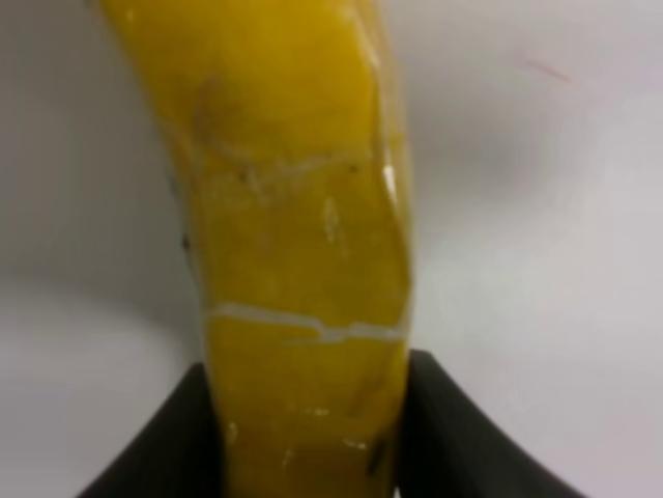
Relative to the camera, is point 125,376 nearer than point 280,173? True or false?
false
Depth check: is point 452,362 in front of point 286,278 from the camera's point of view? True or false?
false
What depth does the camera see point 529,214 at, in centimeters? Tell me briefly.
The depth is 13.3 centimeters.
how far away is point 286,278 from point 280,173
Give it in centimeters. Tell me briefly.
Looks like 1.6 centimeters.
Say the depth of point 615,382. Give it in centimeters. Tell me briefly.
Looks like 15.2 centimeters.
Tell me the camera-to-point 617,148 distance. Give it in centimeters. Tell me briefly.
Its depth is about 12.8 centimeters.
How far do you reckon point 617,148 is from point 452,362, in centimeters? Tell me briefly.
It's about 5.8 centimeters.
